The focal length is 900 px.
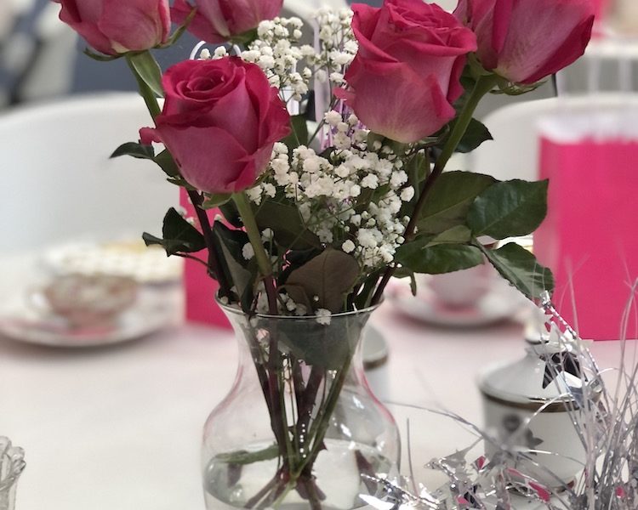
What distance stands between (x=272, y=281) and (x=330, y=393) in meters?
0.08

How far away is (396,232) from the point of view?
472 millimetres

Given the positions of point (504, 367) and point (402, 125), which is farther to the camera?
point (504, 367)

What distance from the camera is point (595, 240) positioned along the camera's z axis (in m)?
0.88

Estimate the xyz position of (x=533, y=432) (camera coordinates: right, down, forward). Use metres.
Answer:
(0.15, 0.12, 0.63)

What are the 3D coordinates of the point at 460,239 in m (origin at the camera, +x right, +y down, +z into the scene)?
(0.08, -0.01, 0.50)

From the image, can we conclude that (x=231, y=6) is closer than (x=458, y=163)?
Yes

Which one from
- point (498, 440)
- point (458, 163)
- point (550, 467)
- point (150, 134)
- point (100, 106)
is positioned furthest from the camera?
point (100, 106)

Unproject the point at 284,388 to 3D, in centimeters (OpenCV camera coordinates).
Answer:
(-2, 8, 53)

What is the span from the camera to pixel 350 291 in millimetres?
501

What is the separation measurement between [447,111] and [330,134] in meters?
0.13

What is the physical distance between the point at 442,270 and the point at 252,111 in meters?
0.13

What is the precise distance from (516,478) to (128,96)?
1657 mm

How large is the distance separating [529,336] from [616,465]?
28 centimetres

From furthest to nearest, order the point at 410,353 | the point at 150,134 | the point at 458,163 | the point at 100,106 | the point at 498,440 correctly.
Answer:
the point at 100,106 > the point at 410,353 > the point at 458,163 > the point at 150,134 > the point at 498,440

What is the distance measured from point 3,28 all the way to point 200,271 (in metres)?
1.84

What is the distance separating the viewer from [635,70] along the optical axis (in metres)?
2.24

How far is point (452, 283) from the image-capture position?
1091 mm

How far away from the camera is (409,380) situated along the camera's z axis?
3.11 feet

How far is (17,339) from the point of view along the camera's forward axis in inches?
41.5

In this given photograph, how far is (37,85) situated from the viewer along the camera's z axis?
8.69 ft

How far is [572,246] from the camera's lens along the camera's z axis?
96 centimetres

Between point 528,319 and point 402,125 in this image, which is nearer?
point 402,125
